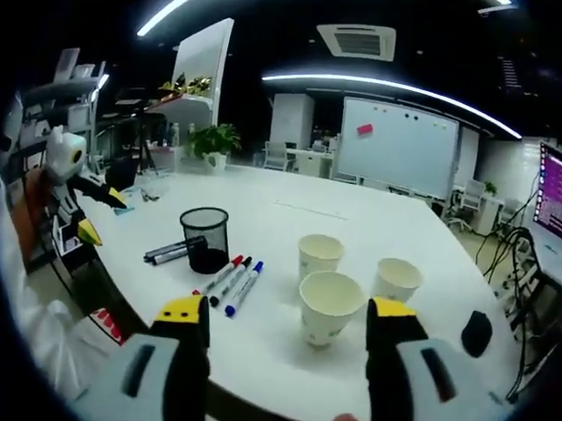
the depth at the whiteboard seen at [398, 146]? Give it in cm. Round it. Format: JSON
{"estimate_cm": 112}
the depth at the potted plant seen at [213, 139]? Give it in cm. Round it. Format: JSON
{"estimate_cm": 103}
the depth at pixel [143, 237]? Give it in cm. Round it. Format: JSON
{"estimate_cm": 40}
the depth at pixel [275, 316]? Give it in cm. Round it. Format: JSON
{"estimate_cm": 25}
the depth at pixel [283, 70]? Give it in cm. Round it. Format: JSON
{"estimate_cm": 335}
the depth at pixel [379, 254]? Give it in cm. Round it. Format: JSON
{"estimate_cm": 42}
